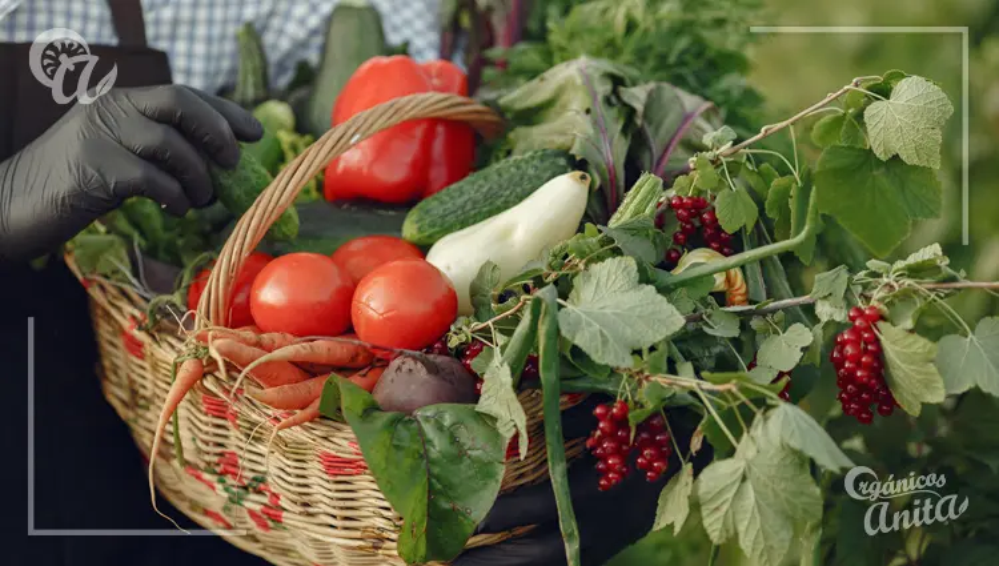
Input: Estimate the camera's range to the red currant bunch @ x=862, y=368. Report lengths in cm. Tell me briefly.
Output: About 84.8 cm.
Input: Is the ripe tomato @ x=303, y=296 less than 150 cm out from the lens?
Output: Yes.
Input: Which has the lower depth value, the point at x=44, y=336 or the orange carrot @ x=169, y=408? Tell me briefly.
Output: The orange carrot @ x=169, y=408 is the nearer one.
